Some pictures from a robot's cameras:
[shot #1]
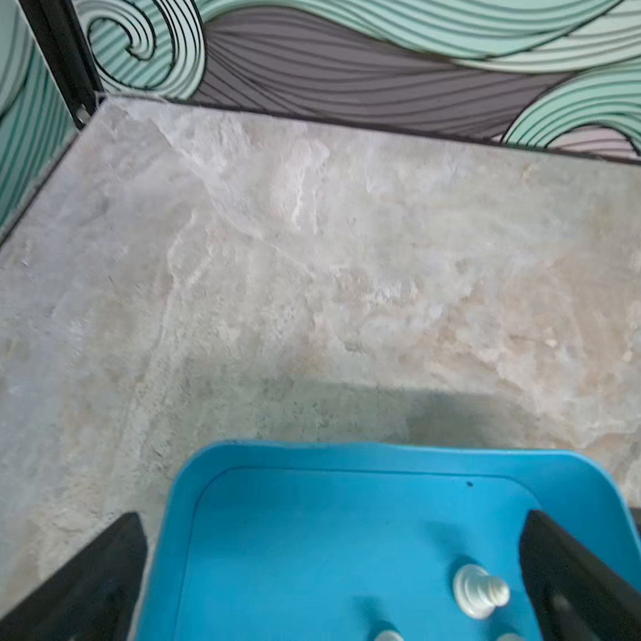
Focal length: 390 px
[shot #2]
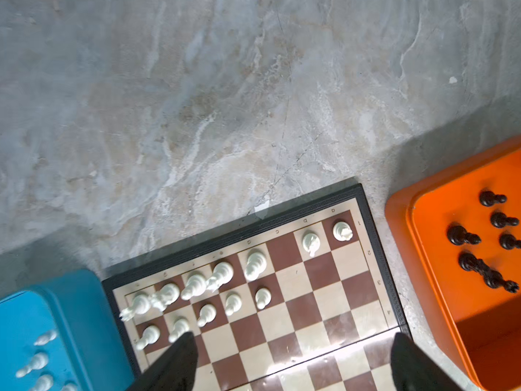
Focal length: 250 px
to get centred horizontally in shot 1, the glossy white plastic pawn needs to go left.
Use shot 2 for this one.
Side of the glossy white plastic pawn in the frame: left.
